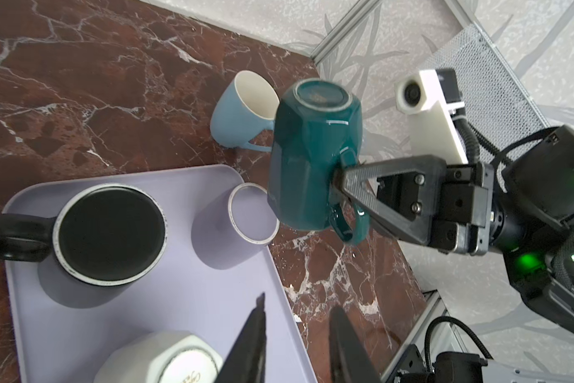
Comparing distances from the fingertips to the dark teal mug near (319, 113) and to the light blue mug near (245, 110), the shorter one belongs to the dark teal mug.
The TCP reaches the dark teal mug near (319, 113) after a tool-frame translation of 0.016 m right, 0.026 m up and 0.135 m forward.
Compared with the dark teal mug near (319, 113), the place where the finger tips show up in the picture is lower.
